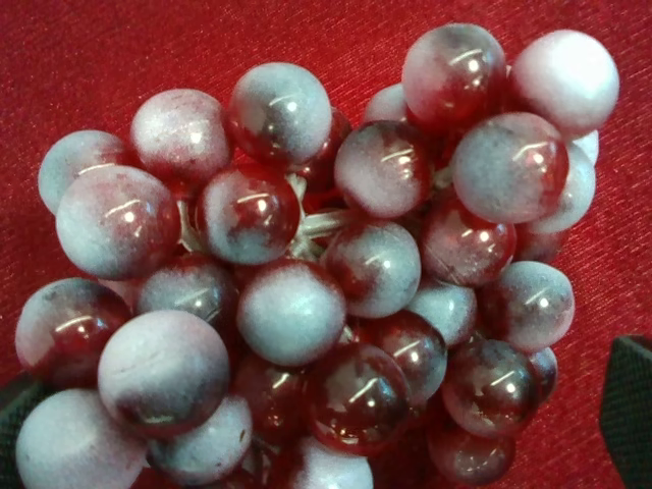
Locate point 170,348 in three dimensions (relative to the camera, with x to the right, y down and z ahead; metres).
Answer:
(-0.024, 0.016, 0.094)

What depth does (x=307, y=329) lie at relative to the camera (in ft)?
0.345

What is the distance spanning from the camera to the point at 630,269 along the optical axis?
6.57 inches

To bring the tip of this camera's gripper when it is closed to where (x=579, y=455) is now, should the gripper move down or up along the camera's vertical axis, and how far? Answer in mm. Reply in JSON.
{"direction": "down", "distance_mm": 25}

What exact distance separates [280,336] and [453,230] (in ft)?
0.125

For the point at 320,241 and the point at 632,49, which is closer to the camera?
the point at 320,241

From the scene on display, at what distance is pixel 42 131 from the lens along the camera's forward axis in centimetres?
17.8

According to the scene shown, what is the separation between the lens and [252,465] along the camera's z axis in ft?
0.394

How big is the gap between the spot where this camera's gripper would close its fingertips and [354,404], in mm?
16

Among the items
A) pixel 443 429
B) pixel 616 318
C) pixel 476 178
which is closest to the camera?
pixel 476 178

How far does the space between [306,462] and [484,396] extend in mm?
37

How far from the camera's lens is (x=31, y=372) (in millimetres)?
104

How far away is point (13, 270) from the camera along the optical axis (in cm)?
17.1

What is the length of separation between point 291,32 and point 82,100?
6.3 cm

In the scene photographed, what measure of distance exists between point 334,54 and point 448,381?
101 millimetres

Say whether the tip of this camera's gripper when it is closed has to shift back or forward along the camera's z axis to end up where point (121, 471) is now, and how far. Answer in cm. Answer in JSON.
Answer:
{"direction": "back", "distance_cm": 2.2}

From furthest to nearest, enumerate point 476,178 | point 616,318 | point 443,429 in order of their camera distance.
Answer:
point 616,318 > point 443,429 > point 476,178

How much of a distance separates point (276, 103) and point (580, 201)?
60 millimetres

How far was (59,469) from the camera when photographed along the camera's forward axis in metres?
0.095

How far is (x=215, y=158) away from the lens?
11.5 cm

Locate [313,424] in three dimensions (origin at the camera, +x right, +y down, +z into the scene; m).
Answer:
(-0.003, 0.031, 0.108)

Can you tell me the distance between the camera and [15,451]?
94mm

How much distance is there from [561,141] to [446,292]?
37 millimetres

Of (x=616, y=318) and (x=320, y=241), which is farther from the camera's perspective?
(x=616, y=318)

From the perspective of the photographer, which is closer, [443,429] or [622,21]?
[443,429]

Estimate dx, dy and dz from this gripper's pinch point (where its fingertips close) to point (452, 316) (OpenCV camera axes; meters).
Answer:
(0.021, -0.014, 0.005)

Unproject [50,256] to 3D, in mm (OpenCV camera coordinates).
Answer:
(-76, 3, 171)
